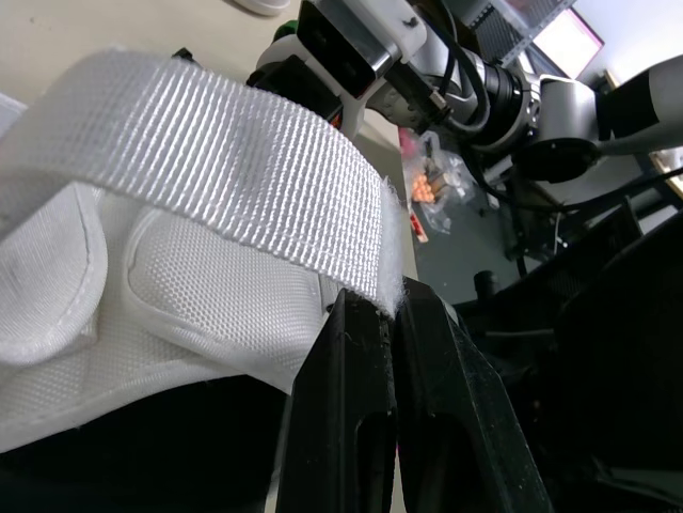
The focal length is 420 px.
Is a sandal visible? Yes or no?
Yes
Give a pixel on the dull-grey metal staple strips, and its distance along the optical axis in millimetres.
I can't see the dull-grey metal staple strips here.
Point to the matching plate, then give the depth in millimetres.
I don't see the matching plate anywhere in the frame.
